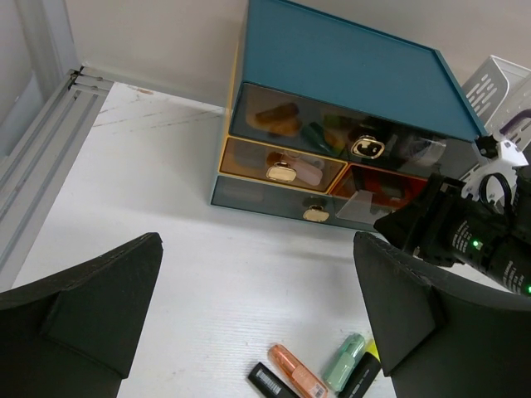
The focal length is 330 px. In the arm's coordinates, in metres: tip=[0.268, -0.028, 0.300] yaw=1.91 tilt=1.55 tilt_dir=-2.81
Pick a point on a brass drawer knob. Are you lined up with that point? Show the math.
Brass drawer knob: pixel (316, 215)
Spot straight below the gripper: (192, 367)
Error right in the image ≈ 0.155 m
Error up in the image ≈ 0.215 m
Image right, in the arm's axes = (cos(yaw), sin(yaw)) = (cos(1.91), sin(1.91)) = (-0.333, 0.943)
Image up, in the arm's axes = (-sin(yaw), cos(yaw)) = (-0.943, -0.333)
Move = error right × image right + error up × image up = 0.155 × (-0.333, 0.943) + 0.215 × (-0.943, -0.333) = (-0.254, 0.075) m
New position = tip + move = (0.268, -0.028) + (-0.254, 0.075) = (0.014, 0.047) m
Length of the move = √((-0.254)² + 0.075²) = 0.265 m
Lined up (within 0.02 m)? 0.265 ≥ 0.02, so no
